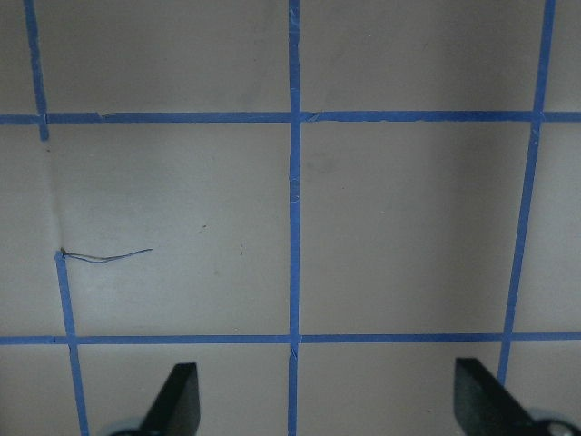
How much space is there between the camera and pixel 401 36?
0.397 m

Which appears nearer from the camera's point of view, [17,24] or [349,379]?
[17,24]

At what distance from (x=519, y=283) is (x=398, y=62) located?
271 millimetres

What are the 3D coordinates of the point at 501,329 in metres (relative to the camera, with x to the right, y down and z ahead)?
(0.234, 0.125, 0.472)

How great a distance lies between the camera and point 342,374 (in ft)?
1.586

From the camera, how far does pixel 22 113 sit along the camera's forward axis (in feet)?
1.342

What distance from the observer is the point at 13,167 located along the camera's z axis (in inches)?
16.58

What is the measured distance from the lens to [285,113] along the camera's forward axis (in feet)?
1.354

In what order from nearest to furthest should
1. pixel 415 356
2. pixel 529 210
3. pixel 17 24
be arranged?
pixel 17 24, pixel 529 210, pixel 415 356

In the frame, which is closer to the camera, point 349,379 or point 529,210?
point 529,210

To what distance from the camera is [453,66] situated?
404 millimetres

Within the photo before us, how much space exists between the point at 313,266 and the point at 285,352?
107 millimetres

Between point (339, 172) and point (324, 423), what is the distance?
29.9 centimetres

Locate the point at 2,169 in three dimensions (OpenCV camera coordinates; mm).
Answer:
(-291, -49, 422)

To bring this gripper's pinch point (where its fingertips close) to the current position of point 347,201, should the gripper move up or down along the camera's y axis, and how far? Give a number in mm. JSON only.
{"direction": "up", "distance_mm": 75}

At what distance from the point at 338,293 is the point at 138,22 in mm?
334

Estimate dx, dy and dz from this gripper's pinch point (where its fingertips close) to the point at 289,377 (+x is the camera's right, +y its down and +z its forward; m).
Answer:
(-0.016, 0.125, 0.324)

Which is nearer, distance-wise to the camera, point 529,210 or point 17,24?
point 17,24

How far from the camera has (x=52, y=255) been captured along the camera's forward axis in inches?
17.47

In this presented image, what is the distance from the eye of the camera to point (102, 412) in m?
0.492

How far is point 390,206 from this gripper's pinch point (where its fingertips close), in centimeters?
29.9

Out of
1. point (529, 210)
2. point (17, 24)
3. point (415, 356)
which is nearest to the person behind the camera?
point (17, 24)

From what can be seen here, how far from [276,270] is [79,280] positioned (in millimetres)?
211

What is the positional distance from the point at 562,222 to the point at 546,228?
0.017 metres

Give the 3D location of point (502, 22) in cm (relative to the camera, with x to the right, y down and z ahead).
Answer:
(19.7, -18.4, 39.5)

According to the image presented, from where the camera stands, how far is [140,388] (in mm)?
484

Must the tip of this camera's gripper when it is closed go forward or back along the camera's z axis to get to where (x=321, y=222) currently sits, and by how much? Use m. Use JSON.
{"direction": "forward", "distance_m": 0.280}
